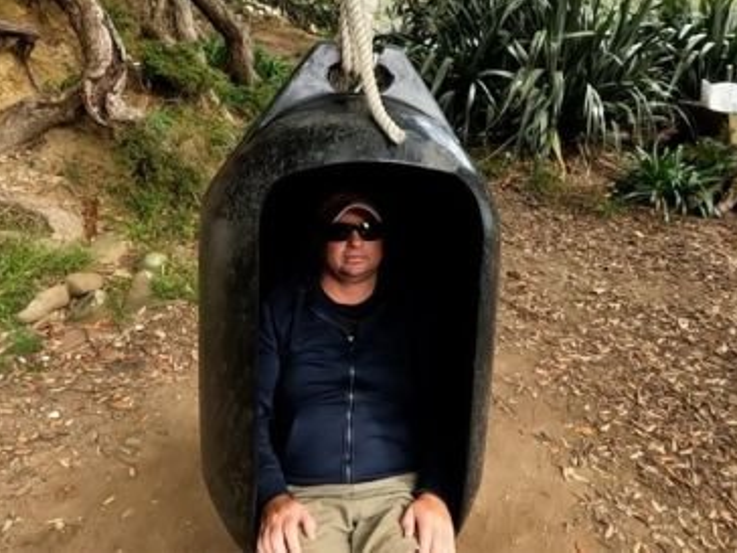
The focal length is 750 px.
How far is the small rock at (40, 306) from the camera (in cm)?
318.6
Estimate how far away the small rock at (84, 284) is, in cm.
329.7
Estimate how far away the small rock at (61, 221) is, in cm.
366.8
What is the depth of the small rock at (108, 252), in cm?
362.2
